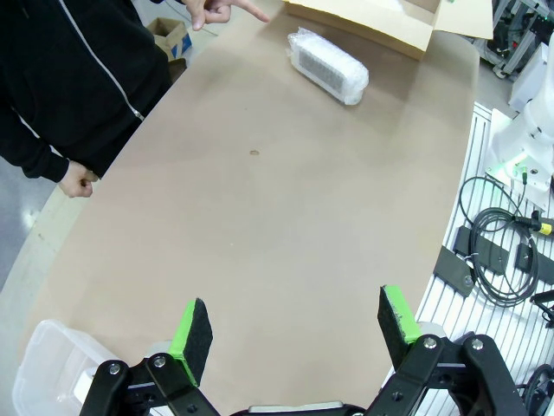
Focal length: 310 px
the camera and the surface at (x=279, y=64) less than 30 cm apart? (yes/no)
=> No.
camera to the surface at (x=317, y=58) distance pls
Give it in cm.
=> 51.3 cm.
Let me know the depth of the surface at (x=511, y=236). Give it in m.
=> 0.608 m.
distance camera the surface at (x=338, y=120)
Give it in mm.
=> 552 mm.
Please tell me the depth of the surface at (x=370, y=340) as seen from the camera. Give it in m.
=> 0.429 m.
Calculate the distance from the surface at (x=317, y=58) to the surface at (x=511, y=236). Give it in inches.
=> 23.8 in.
